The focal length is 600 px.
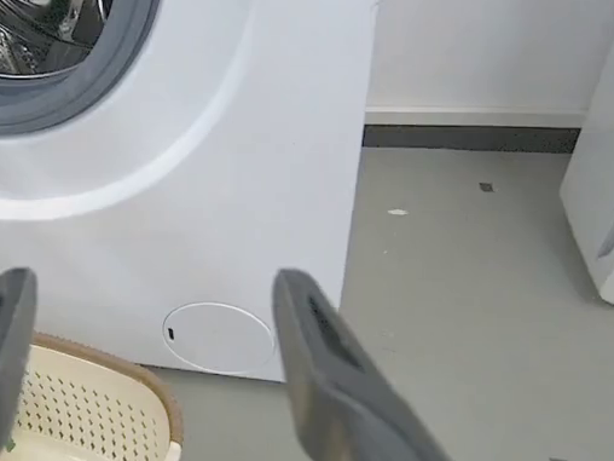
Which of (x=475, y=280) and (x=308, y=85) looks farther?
(x=475, y=280)

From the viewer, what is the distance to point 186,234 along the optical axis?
50.5 centimetres

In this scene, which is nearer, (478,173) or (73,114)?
(73,114)

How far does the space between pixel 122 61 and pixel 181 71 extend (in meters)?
0.045

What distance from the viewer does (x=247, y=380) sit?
666 millimetres

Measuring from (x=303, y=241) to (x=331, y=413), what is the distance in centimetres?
41.9

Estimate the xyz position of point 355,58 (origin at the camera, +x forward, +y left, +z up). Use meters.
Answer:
(0.404, -0.028, 0.110)

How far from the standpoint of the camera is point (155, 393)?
1.550 ft

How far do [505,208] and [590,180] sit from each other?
135 mm

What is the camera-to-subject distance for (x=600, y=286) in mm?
769

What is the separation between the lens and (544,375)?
2.318 feet

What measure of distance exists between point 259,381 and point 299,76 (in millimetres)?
374

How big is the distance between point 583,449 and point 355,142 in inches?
15.87

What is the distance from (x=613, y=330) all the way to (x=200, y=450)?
480 mm

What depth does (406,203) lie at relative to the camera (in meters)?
0.931

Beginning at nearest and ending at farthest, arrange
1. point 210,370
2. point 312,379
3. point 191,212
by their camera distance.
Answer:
1. point 312,379
2. point 191,212
3. point 210,370

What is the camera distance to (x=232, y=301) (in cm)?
55.6

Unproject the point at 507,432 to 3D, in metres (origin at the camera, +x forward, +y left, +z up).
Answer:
(0.648, -0.191, -0.199)

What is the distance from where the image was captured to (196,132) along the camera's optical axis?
0.450 meters

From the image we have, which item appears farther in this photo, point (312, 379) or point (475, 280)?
point (475, 280)

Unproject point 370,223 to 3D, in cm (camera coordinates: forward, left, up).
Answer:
(89.1, -8.3, 1.1)

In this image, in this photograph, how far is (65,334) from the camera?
0.604m

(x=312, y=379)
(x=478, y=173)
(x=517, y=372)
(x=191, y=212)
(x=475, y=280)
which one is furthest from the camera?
(x=478, y=173)
